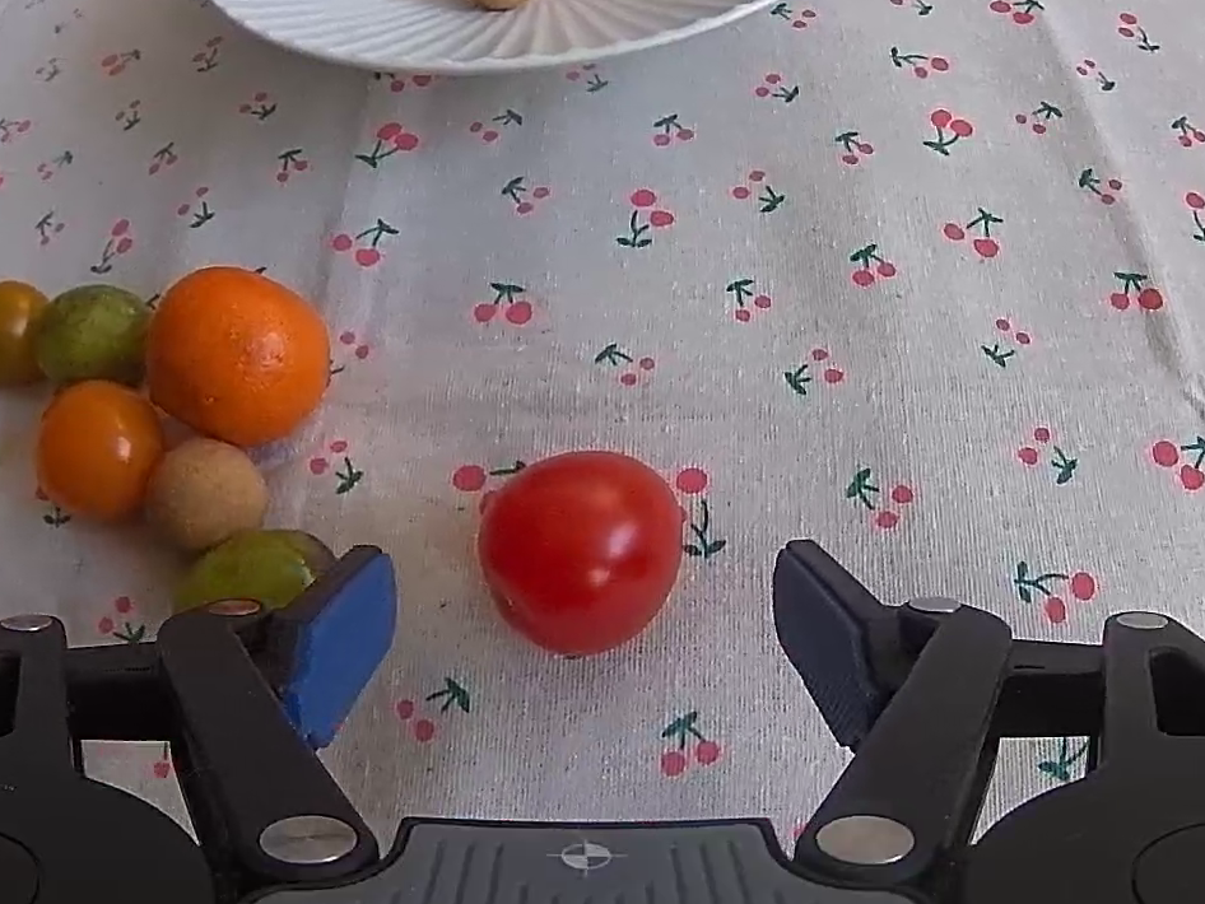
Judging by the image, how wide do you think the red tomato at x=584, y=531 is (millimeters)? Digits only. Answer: 37
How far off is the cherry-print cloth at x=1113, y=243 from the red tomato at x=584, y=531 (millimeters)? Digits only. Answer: 157
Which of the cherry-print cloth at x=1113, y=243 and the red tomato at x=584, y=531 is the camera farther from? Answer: cherry-print cloth
